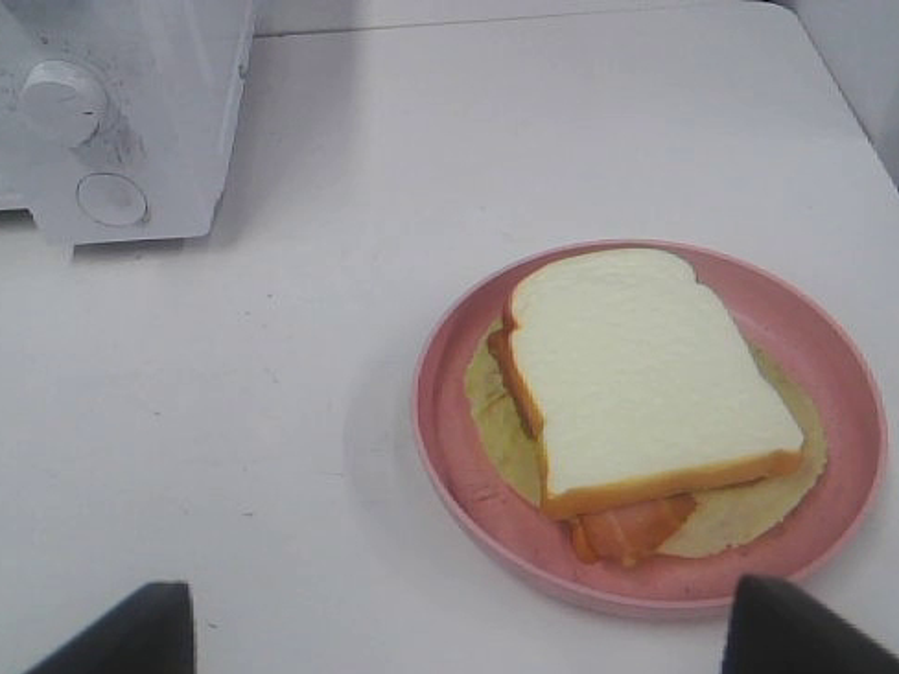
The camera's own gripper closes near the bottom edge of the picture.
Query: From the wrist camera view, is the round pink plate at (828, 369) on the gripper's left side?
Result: No.
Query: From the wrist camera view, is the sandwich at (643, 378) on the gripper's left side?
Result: No.
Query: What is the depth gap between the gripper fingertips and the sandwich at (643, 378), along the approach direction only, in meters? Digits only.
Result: 0.268
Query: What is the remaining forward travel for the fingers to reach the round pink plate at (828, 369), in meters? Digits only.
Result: 0.306
